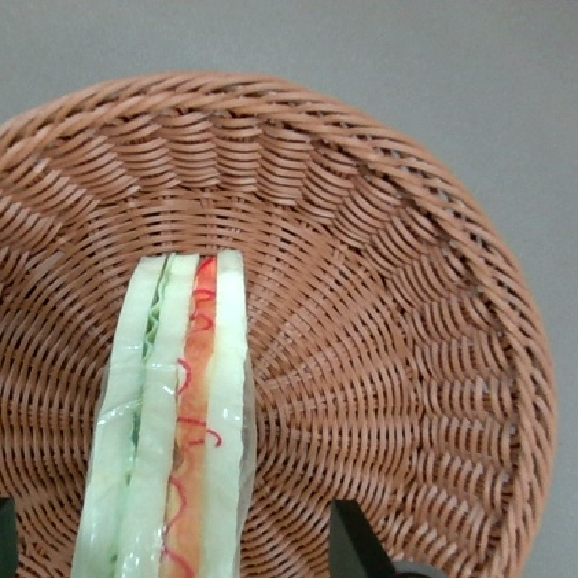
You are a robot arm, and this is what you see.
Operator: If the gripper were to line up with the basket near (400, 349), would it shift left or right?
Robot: Right.
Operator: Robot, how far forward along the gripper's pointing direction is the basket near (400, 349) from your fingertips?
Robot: Around 9.6 centimetres.
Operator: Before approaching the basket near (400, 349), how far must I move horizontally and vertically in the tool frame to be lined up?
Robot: Right: 10.0 centimetres / up: 3.1 centimetres.
